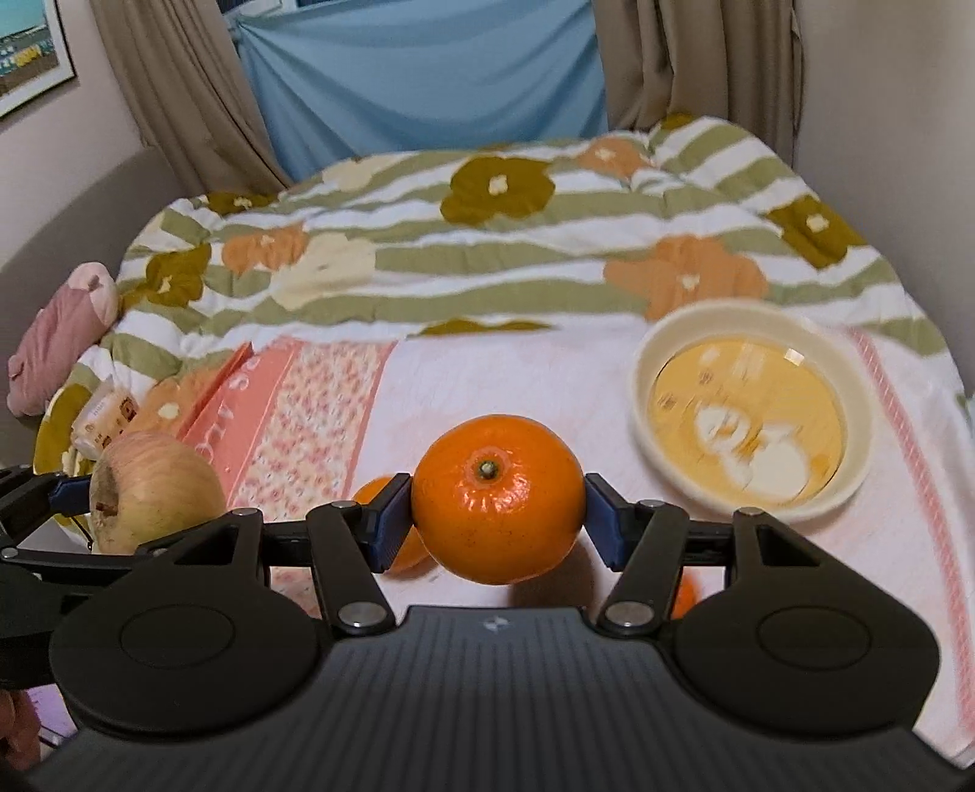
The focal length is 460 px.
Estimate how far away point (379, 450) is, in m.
0.35
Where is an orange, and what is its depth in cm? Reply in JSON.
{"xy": [498, 499], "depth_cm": 11.6}
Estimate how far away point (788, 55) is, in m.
0.87
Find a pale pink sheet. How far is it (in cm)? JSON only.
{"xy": [548, 390], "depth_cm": 35.9}
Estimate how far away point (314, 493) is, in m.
0.33
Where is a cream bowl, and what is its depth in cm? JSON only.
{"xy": [850, 390], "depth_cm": 27.5}
